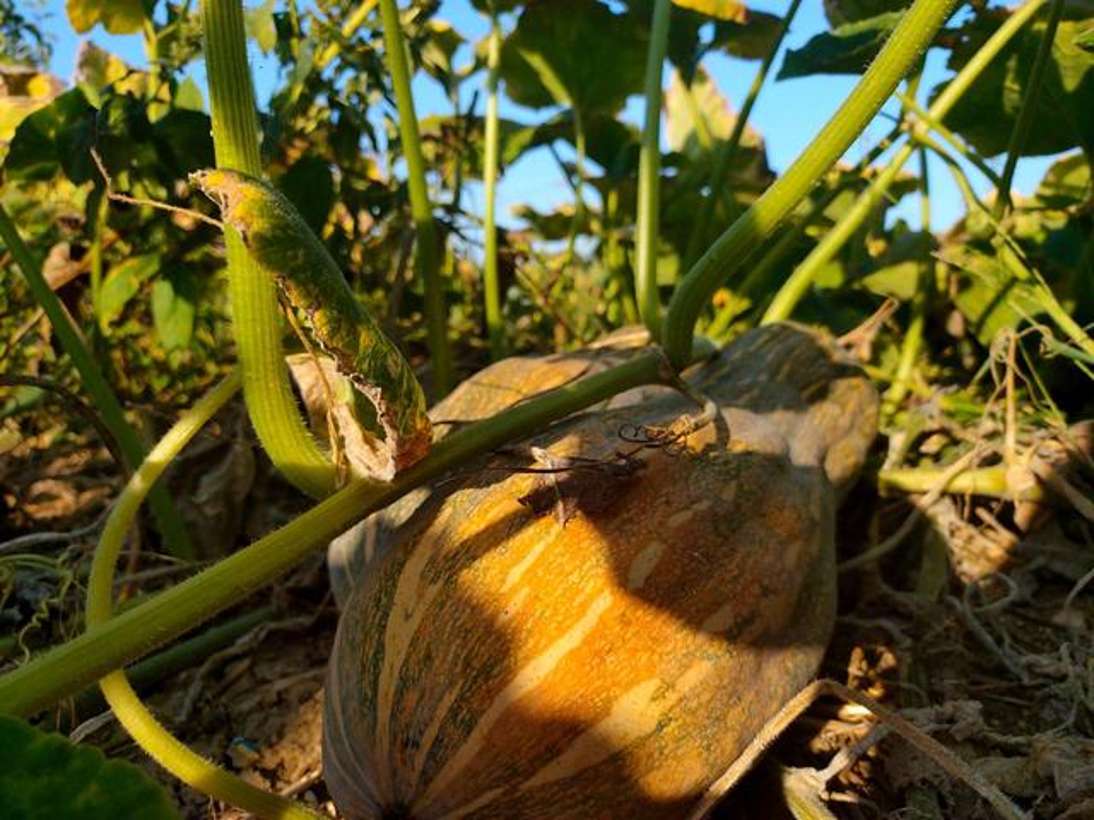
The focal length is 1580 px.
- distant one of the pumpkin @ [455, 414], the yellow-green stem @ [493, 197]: the yellow-green stem
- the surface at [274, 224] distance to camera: 65.5 centimeters
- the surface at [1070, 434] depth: 97.9 centimeters
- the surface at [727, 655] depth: 74.5 centimeters
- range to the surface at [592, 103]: 122.0 centimeters
